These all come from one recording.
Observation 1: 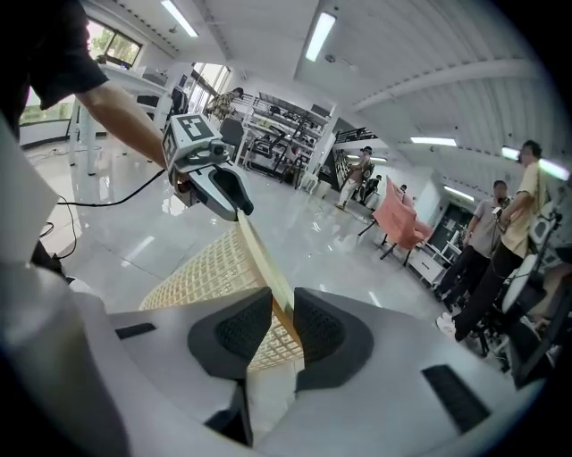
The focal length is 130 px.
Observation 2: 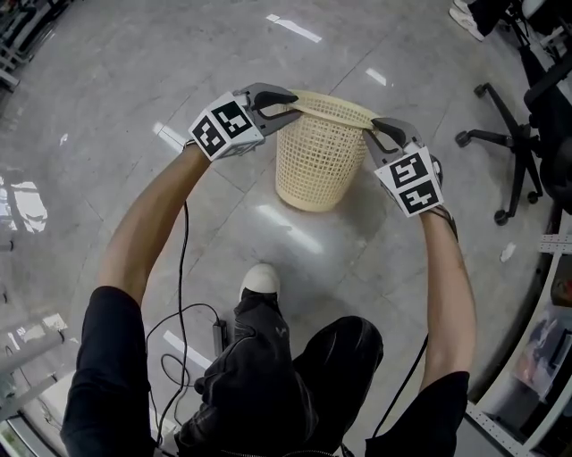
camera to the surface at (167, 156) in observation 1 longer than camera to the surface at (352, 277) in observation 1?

No

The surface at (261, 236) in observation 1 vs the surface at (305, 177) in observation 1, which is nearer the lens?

The surface at (261, 236) in observation 1

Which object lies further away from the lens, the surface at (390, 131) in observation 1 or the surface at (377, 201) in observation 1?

The surface at (377, 201) in observation 1

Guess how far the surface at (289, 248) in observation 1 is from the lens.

77.6 centimeters

